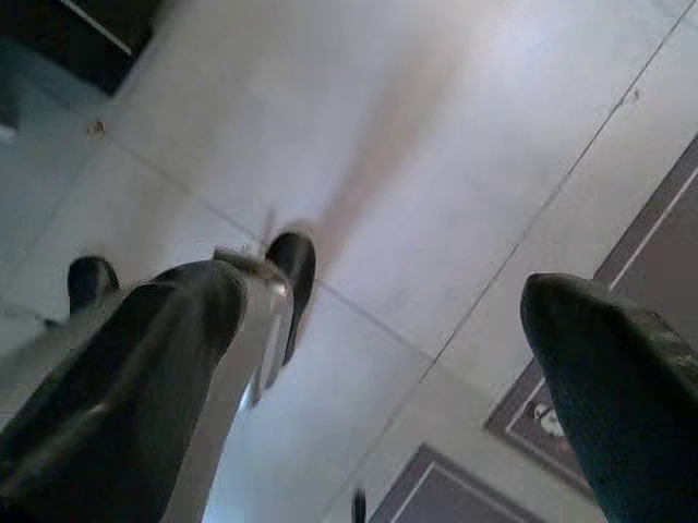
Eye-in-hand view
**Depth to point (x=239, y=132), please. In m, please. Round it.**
0.61 meters

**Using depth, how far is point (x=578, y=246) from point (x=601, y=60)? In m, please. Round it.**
0.25 meters

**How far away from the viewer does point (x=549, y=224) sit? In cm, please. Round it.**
61 centimeters

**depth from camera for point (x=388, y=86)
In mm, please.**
602 millimeters

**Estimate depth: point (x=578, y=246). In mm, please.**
607 millimeters

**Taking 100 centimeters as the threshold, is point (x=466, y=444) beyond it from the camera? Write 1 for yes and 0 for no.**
0

